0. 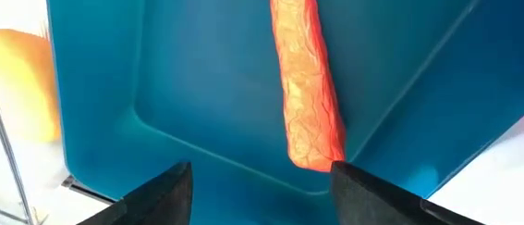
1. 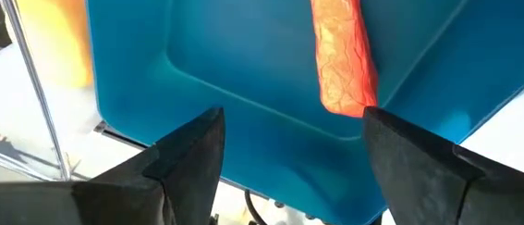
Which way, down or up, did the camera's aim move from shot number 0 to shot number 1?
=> down
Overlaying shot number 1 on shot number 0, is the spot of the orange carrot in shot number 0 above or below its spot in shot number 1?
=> below
